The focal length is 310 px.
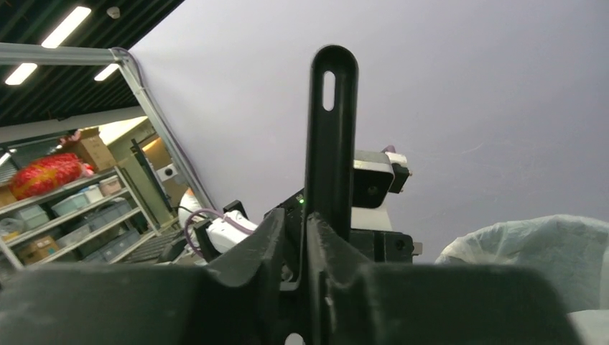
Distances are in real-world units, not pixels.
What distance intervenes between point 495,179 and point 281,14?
61.3 cm

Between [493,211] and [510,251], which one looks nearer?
[510,251]

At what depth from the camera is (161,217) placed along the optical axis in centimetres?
415.6

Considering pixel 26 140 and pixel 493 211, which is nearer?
pixel 493 211

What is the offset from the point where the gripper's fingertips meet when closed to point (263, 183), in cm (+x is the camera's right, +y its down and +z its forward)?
(-10.3, 0.2, 72.7)

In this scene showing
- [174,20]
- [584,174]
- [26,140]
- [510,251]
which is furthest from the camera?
[26,140]

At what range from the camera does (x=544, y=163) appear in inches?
25.82

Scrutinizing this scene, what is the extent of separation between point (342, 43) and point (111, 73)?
12.094ft

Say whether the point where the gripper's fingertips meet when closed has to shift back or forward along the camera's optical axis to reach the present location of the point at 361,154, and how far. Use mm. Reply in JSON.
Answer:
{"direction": "forward", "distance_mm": 84}

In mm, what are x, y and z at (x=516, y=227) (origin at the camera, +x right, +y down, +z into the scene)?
(301, 71, 429)

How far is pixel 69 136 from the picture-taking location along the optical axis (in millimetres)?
3522

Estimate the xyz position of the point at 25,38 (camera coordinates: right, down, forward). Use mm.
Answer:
(-1990, -997, 2225)

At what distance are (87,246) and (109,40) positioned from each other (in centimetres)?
222.7

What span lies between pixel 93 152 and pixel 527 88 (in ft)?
13.44

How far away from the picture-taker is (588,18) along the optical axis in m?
0.55

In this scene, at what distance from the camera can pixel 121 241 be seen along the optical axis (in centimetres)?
371.6

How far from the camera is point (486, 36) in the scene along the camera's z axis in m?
0.61

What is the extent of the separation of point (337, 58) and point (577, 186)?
2.522 feet

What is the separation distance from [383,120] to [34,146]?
14.274 ft

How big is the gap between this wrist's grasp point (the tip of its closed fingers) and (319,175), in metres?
0.02

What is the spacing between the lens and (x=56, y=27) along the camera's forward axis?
2.27m

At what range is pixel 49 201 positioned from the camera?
3212mm

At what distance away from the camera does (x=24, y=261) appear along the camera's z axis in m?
2.87

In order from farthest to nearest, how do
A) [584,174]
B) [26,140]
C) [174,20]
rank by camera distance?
[26,140], [174,20], [584,174]

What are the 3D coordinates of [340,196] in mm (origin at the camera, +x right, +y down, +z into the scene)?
(19, 9, 146)

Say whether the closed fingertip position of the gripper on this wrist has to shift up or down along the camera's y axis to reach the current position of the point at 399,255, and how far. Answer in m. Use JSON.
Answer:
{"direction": "down", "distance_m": 0.037}

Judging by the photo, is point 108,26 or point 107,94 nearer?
point 108,26
